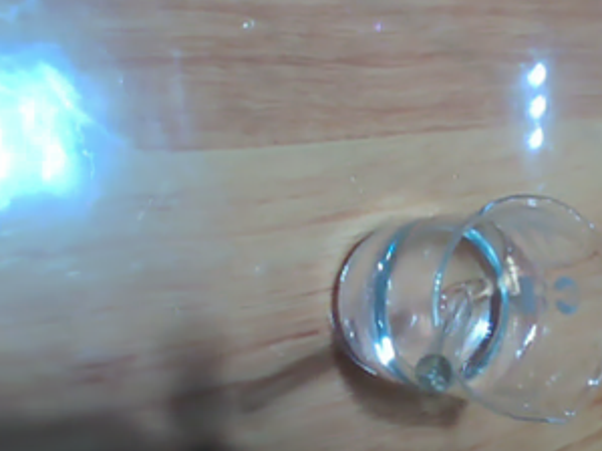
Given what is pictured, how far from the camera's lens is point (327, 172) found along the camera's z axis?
407mm

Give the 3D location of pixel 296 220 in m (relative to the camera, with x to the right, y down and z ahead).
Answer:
(-0.002, -0.002, 0.401)

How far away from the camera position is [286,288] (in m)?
0.40

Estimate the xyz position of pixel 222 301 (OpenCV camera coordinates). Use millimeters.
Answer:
(-34, 32, 388)

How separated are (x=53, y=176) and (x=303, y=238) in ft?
0.35

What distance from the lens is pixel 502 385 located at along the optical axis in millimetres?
407

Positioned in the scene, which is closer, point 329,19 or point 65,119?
point 65,119

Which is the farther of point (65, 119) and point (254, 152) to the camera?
point (254, 152)

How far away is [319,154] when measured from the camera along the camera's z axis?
1.331 feet

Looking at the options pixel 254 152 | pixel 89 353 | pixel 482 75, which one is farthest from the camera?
pixel 482 75

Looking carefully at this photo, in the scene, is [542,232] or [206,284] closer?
[206,284]

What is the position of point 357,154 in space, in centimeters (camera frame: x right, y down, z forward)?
(2.5, -3.2, 41.2)

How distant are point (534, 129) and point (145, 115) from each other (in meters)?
0.19

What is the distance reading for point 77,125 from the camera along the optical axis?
0.37 m

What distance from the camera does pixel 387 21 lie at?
420 millimetres

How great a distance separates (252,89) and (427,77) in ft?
0.28

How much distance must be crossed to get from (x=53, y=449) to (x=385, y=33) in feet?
0.76

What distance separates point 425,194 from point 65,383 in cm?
18.1

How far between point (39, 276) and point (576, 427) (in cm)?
26.7

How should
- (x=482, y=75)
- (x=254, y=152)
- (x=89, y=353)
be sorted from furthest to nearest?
1. (x=482, y=75)
2. (x=254, y=152)
3. (x=89, y=353)

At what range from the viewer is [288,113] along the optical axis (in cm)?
40.2

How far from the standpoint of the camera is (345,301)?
1.298 feet

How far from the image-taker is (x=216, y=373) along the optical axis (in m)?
0.39
